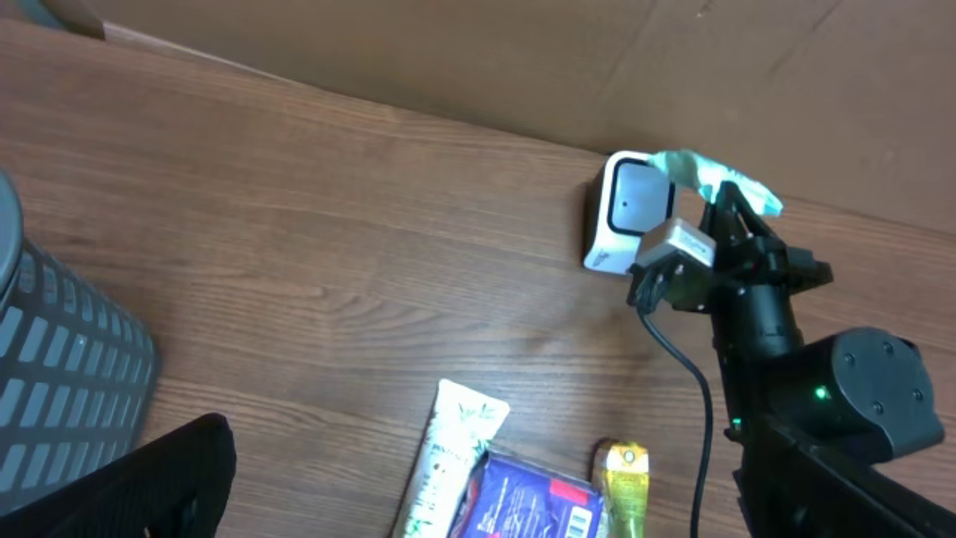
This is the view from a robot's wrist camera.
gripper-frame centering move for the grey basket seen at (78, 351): 279 millimetres to the left / 126 millimetres down
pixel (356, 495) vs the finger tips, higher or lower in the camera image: lower
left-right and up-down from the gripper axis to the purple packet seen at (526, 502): 42 millimetres to the right / 310 millimetres down
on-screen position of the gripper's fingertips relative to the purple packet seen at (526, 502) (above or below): above
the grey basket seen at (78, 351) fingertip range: 367 millimetres
